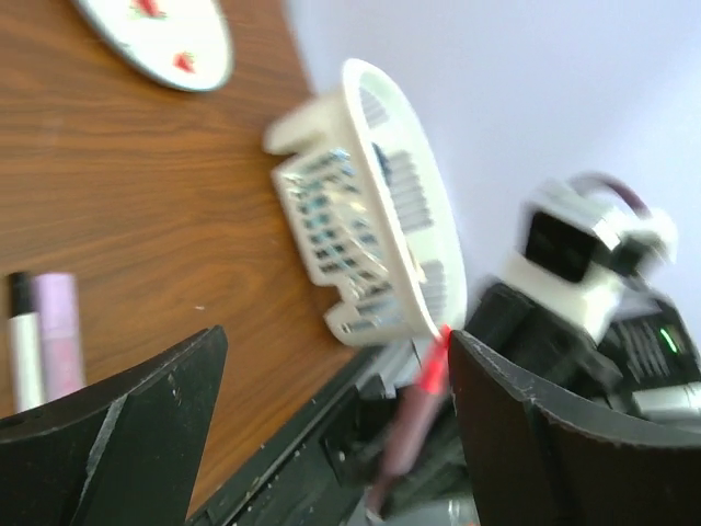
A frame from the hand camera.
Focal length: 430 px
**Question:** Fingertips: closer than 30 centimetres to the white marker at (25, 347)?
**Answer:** Yes

